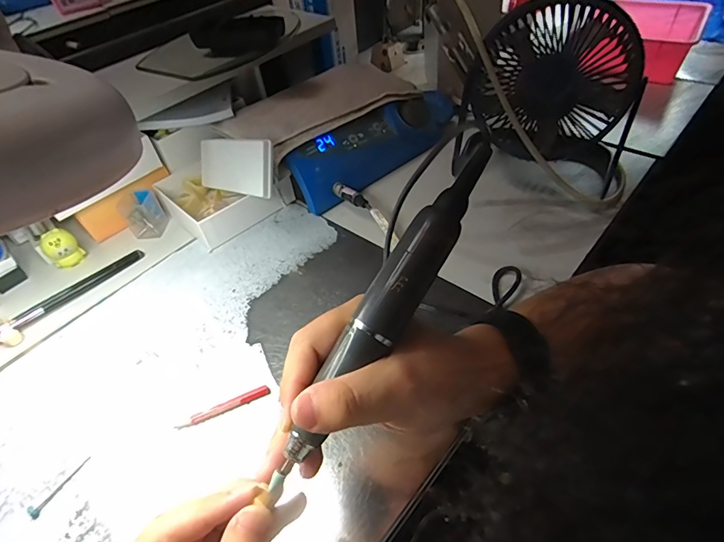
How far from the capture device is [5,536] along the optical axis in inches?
11.91

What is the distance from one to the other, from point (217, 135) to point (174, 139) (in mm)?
53

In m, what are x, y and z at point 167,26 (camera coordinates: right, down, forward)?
(-0.232, -0.292, 0.508)

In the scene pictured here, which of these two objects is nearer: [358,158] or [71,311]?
[71,311]

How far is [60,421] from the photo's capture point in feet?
1.192

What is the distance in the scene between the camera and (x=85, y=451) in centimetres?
34.1

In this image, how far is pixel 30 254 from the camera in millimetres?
514

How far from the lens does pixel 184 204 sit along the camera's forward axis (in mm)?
528

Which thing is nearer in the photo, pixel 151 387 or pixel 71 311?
pixel 151 387

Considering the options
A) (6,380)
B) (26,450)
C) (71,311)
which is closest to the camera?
(26,450)

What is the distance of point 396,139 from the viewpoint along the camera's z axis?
559mm

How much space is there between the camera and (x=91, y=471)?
12.96 inches

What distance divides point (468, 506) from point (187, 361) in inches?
10.70

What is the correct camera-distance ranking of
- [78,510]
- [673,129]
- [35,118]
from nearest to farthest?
1. [35,118]
2. [78,510]
3. [673,129]

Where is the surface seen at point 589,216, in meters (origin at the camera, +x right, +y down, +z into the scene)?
(0.258, -0.062, 0.484)

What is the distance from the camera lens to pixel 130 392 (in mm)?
373

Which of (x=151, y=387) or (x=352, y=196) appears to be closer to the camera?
(x=151, y=387)

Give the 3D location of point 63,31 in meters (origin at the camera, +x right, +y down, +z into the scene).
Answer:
(-0.957, -0.769, 1.370)

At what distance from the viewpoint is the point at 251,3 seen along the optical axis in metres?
0.701

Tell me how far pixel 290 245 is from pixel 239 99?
23.7cm

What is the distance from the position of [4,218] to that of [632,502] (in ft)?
1.360

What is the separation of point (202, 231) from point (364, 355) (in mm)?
324

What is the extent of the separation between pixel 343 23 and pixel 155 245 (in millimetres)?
454
